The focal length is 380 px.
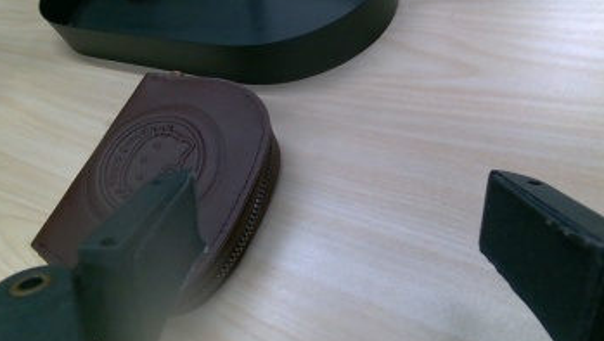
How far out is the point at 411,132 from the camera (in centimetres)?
18.4

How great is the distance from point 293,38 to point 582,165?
0.146 meters

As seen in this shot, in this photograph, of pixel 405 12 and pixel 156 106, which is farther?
pixel 405 12

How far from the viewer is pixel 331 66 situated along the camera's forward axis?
21.9cm

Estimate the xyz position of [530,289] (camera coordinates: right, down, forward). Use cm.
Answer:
(5.0, 2.6, 8.2)

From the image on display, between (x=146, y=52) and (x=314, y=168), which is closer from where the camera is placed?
(x=314, y=168)

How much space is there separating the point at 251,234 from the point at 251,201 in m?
0.018

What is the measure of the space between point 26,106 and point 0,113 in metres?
0.022

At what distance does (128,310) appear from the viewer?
67 millimetres

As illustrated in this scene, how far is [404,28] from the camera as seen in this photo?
22.7cm

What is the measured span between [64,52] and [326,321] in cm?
30.0

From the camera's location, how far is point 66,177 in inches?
8.71

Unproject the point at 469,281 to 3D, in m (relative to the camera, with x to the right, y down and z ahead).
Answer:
(0.063, 0.041, 0.140)

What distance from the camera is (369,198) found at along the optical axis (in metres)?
0.169

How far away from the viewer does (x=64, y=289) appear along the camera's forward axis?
2.38 inches

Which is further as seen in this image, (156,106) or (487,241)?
(156,106)

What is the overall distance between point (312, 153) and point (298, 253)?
5.3 cm

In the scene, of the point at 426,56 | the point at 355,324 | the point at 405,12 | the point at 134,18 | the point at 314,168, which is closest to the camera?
the point at 355,324

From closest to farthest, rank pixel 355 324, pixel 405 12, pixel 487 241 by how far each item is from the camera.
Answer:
pixel 487 241 < pixel 355 324 < pixel 405 12

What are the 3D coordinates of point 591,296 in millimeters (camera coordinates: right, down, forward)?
(51, 22, 65)

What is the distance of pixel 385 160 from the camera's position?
0.585 feet

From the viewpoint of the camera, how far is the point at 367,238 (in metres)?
0.159

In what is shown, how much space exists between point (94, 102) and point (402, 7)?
8.45 inches
